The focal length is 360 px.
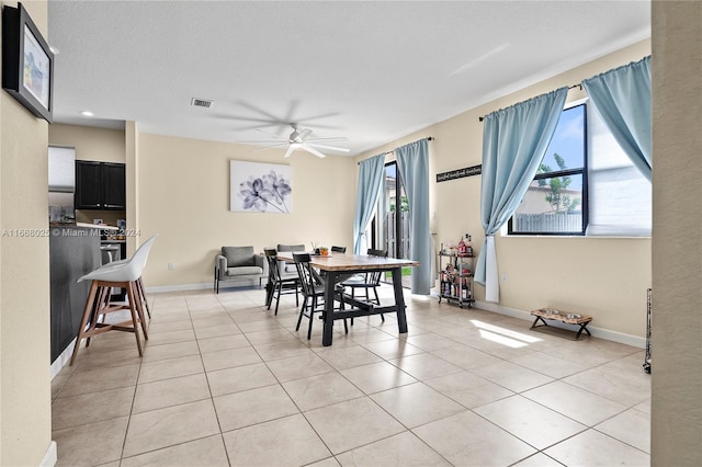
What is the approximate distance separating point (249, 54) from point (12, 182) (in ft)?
8.76

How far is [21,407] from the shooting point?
132cm

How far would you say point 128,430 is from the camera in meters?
1.90

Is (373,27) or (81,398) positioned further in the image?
(373,27)

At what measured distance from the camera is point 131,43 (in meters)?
3.25

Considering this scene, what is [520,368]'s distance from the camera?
2.73m

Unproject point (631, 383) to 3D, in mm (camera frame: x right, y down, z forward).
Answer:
(1919, 1025, 2463)

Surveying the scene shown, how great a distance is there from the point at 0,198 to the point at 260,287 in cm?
559

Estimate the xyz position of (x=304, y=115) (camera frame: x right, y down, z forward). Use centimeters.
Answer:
(-68, -171, 521)

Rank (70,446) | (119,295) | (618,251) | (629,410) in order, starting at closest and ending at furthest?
(70,446), (629,410), (618,251), (119,295)

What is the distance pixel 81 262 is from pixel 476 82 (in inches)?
173

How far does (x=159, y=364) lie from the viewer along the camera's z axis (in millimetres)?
2832

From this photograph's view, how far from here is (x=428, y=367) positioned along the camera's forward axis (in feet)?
9.00

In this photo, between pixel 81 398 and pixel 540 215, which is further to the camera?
pixel 540 215

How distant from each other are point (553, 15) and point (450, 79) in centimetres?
128

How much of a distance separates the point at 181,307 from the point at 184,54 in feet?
10.5

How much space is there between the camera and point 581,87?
3.65 m

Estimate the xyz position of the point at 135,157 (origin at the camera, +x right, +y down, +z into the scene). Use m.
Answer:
(-3.40, -1.20, 5.68)

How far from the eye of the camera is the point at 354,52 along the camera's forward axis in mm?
3418

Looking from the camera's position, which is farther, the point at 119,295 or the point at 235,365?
the point at 119,295

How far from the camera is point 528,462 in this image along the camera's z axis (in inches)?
64.4

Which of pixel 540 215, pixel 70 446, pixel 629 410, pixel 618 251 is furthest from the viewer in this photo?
pixel 540 215

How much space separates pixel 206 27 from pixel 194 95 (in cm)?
166
